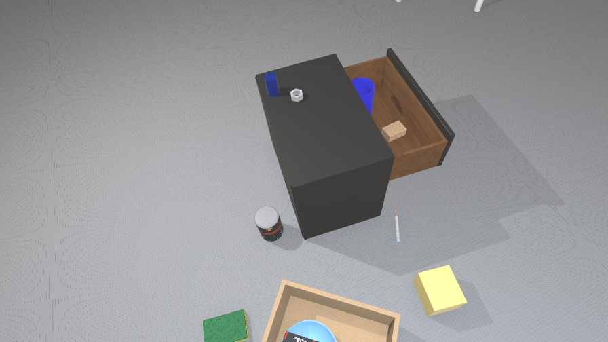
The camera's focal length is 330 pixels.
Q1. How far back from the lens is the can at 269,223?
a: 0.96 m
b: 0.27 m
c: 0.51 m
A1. a

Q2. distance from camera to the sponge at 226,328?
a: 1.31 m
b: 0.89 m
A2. b

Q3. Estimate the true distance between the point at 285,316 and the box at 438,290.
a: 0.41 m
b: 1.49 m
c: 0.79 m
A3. a

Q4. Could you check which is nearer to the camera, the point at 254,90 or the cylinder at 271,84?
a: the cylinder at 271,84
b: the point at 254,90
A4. a

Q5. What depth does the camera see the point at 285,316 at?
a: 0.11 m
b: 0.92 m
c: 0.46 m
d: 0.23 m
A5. b

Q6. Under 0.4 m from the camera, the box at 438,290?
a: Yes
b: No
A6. b

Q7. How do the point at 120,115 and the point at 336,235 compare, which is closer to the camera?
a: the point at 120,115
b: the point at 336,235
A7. b

